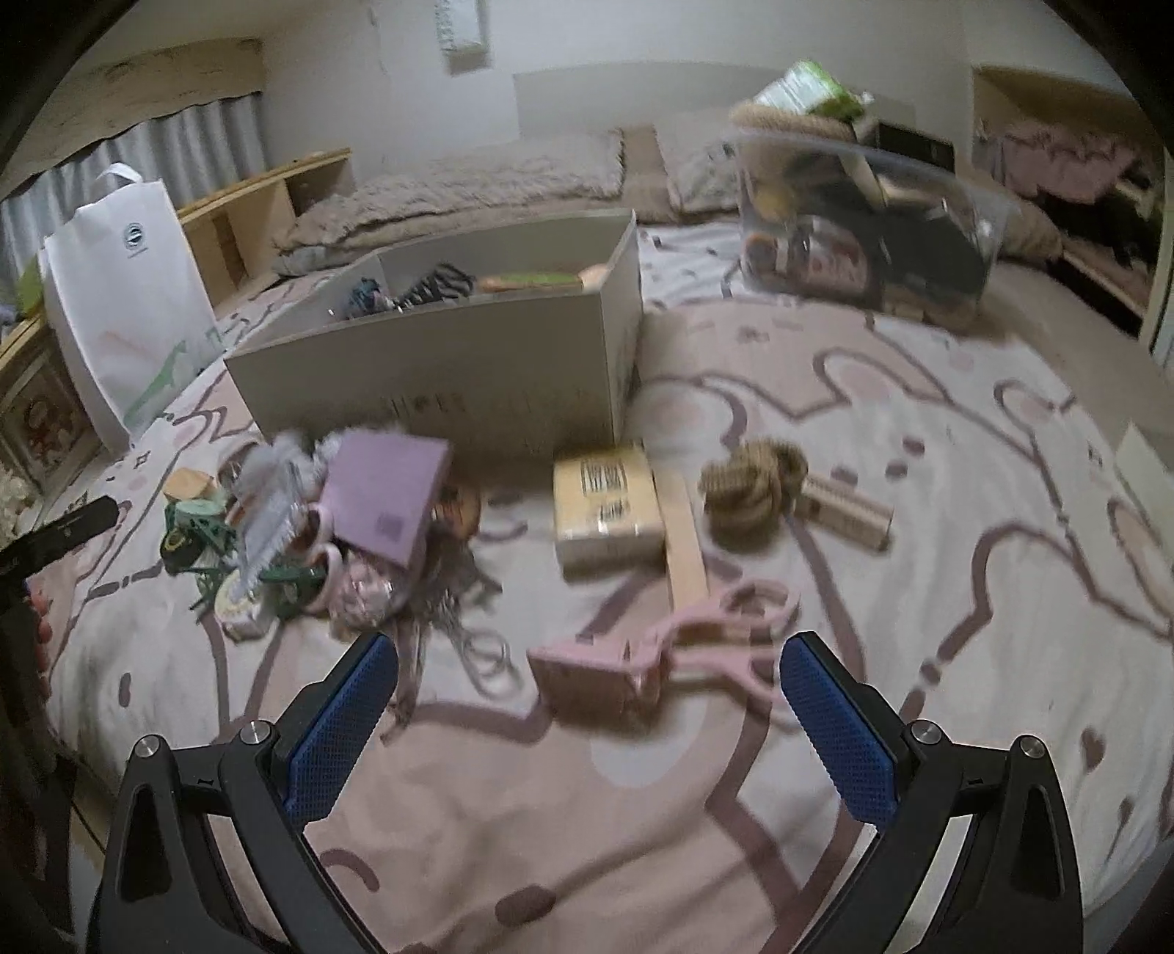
- Facing the camera, which way do I nudge the yellow packet at (606, 507) so it gets nearer the purple card at (386, 492), my right or left?
- right
- Should I advise someone starting from the purple card at (386, 492) to search to the right in the image for the pink eyelash curler?
- yes
